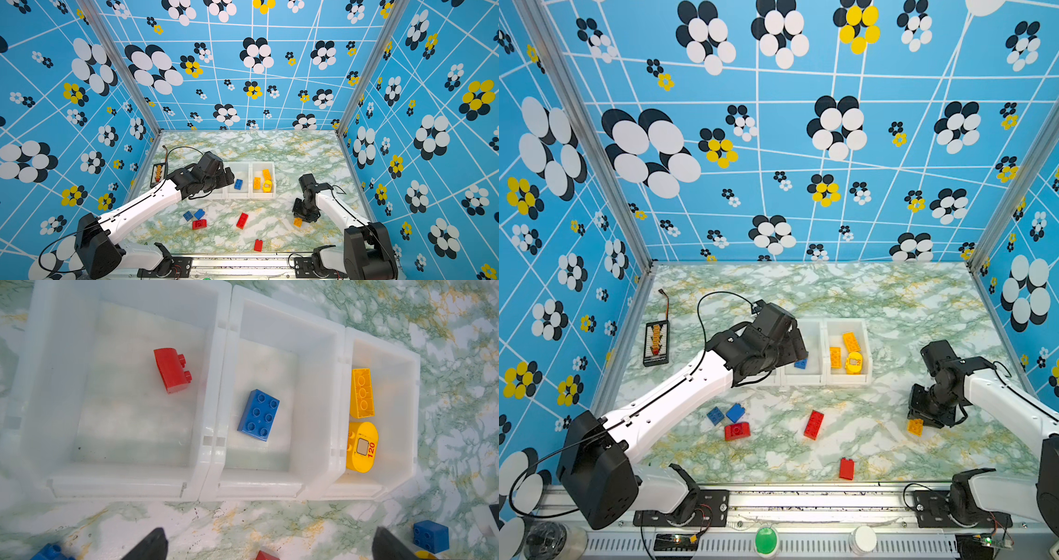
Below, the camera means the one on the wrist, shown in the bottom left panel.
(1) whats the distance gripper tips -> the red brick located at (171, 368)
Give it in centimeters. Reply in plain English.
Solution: The red brick located at (171, 368) sits 15.6 cm from the gripper's fingertips.
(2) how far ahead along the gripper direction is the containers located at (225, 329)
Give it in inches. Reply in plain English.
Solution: Along where the gripper points, the separation between its tips and the containers located at (225, 329) is 5.2 in.
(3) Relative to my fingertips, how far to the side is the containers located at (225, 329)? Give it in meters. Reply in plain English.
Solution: The side-to-side move that centers the gripper on the containers located at (225, 329) is 0.032 m to the left.
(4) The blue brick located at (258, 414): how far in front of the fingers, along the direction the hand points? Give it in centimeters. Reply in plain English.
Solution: Along the gripper's pointing direction, the blue brick located at (258, 414) lies ahead of the fingertips by 15.9 cm.
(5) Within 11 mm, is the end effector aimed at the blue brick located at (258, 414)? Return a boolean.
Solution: False
